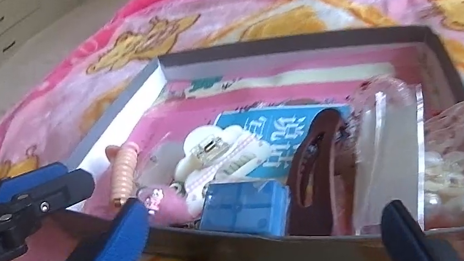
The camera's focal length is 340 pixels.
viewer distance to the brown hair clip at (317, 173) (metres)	0.188
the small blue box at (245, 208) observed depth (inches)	6.5
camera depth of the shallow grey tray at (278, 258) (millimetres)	164
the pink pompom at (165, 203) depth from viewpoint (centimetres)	19.8
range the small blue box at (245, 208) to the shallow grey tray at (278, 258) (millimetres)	32
